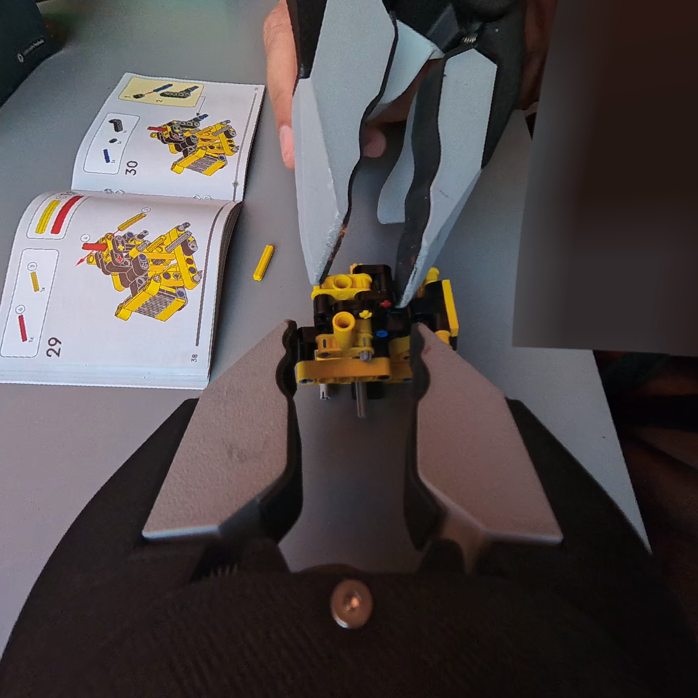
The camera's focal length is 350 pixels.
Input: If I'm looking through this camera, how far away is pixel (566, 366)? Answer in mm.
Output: About 185 mm from the camera.
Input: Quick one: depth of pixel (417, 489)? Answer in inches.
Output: The depth is 2.8 in.
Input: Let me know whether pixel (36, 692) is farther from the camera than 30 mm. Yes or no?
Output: yes
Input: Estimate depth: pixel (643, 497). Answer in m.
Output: It's roughly 0.164 m from the lens.
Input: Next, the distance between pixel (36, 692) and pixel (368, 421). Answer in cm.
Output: Somewhere around 13.2 cm.
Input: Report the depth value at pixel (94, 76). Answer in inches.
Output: Estimated at 10.5 in.
